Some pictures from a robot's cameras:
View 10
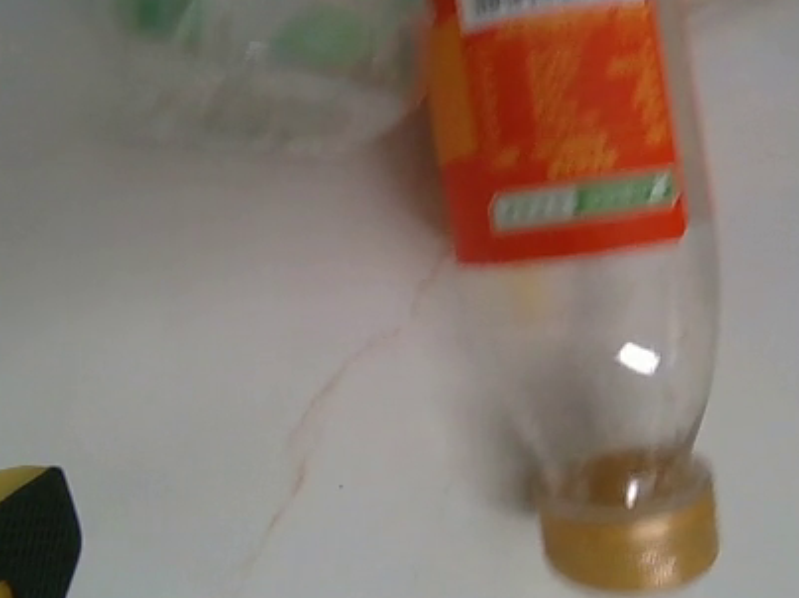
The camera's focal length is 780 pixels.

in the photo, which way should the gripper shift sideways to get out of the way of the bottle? left
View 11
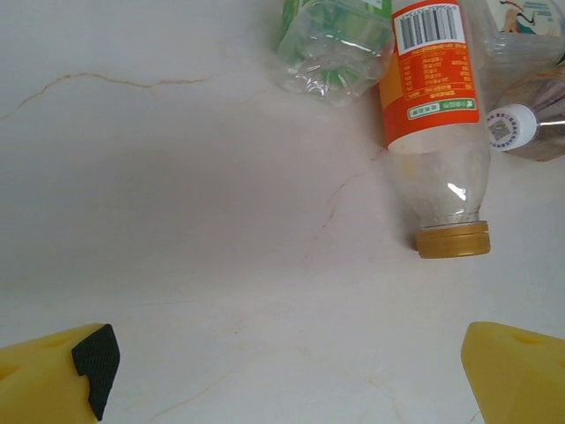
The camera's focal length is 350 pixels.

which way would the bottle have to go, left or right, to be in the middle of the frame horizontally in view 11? left
